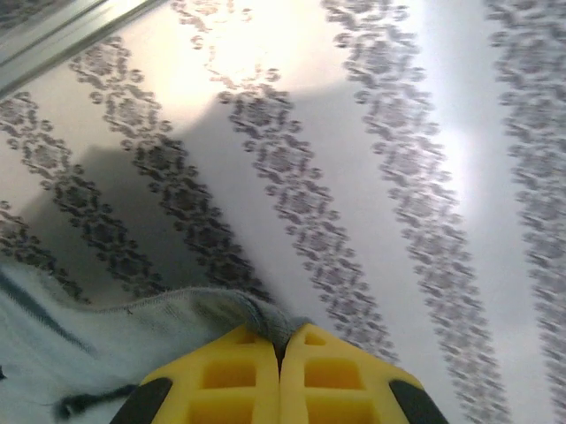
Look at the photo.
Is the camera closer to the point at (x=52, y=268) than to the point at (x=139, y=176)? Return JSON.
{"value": false}
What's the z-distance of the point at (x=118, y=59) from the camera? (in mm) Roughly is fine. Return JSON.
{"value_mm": 364}
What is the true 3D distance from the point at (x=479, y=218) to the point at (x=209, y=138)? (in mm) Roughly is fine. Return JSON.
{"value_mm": 334}
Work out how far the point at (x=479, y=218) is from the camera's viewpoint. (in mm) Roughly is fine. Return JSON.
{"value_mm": 414}
